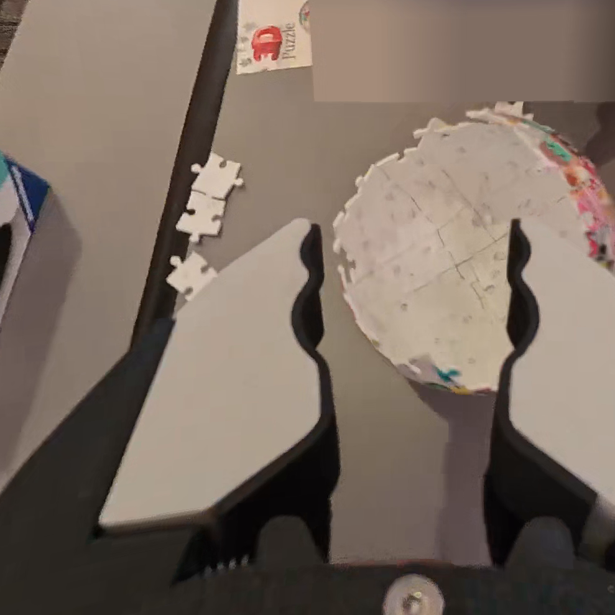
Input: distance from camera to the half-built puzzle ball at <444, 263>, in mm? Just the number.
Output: 199
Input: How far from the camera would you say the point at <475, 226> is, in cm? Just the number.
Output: 19.3
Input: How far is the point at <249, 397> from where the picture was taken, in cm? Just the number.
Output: 8.2
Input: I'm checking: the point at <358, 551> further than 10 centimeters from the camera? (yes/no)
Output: Yes.
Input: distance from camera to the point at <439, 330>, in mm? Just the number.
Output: 199
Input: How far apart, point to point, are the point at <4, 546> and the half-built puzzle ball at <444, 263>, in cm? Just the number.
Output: 16.4
